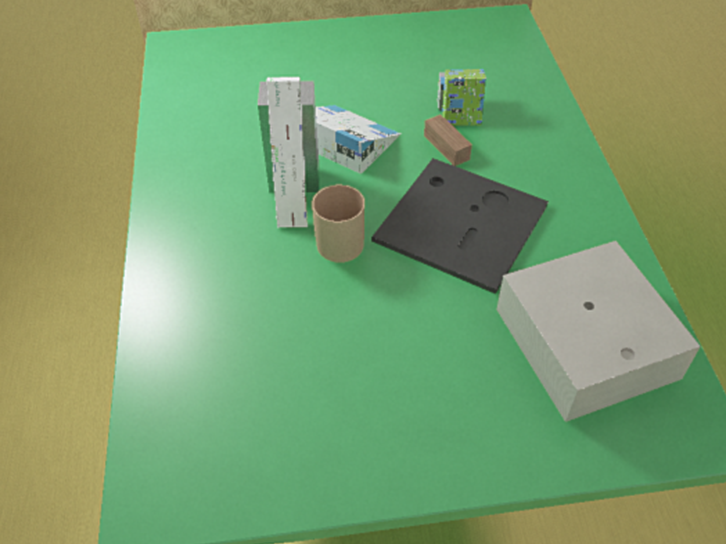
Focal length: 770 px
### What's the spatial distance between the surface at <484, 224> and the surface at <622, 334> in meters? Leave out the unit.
0.306

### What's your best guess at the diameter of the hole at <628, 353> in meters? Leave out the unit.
0.019

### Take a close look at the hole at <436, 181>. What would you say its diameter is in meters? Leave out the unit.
0.026

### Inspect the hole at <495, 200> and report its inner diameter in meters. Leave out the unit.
0.045

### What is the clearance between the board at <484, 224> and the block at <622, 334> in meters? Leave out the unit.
0.025

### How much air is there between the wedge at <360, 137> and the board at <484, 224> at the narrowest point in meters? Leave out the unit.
0.087

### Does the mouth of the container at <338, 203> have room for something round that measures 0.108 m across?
nope

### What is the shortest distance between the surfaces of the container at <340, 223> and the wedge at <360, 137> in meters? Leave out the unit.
0.127

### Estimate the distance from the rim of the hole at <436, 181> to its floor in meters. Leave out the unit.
0.010

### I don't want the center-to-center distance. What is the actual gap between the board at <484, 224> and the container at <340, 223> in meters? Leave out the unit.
0.013

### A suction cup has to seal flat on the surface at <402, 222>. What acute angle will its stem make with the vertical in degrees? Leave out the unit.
0

